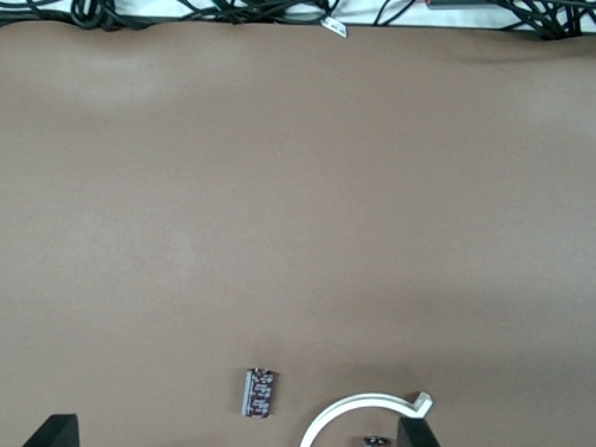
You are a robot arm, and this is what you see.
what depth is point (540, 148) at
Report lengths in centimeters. around 60.6cm
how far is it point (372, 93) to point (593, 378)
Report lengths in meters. around 0.389m
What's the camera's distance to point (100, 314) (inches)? around 23.1in
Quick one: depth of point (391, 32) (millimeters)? around 618mm
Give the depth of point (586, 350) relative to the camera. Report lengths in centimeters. around 58.5cm
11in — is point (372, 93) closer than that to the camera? no
